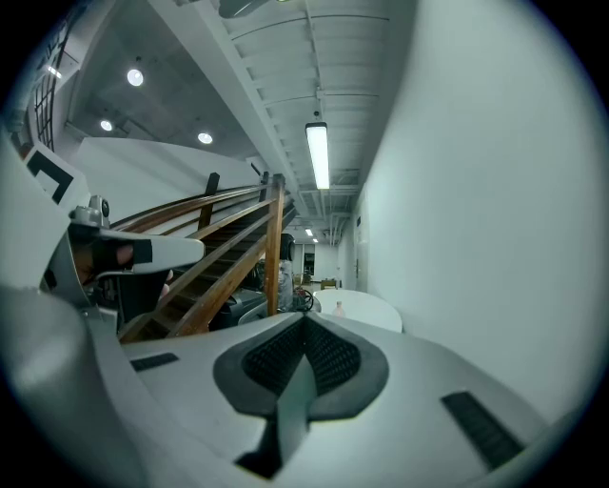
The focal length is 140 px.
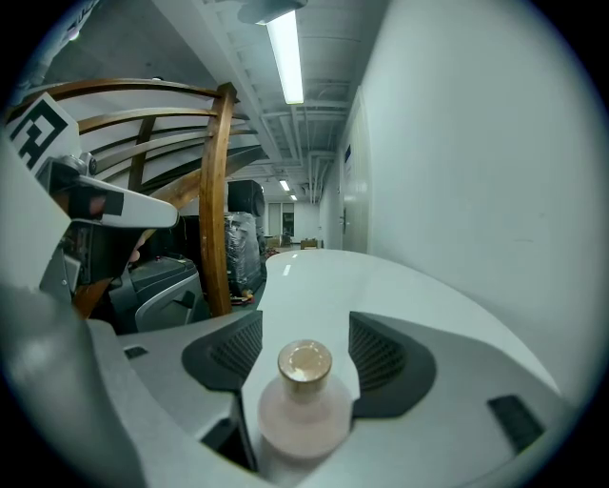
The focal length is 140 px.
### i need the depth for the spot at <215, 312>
1037 mm

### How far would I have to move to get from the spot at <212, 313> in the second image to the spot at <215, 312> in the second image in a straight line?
38 mm

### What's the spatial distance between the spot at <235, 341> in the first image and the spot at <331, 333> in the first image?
53 mm

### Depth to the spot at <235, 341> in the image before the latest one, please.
61 mm

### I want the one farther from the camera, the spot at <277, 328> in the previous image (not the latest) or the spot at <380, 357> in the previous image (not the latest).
the spot at <277, 328> in the previous image (not the latest)

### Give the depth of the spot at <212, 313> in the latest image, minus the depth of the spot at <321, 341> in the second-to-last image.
958 mm

